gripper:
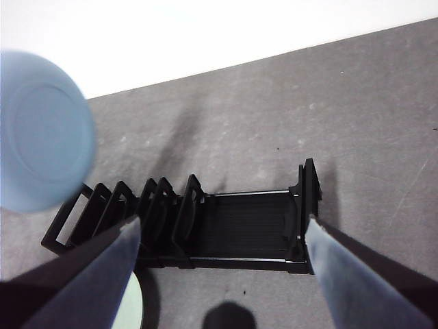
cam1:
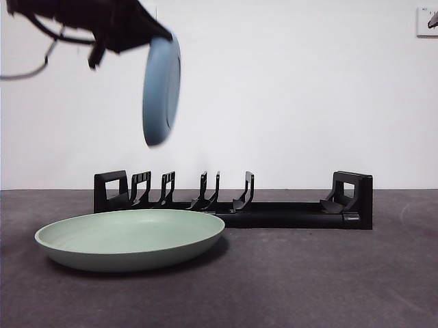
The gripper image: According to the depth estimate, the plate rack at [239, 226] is 44.6cm from the camera.
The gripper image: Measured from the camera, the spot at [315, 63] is 62.9cm away.
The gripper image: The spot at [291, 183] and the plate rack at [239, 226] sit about 10.2cm from each other.
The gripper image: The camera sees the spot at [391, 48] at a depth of 57.6cm.
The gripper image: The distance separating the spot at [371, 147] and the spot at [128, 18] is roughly 57.7cm.
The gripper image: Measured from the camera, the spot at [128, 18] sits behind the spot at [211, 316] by 30.9cm.
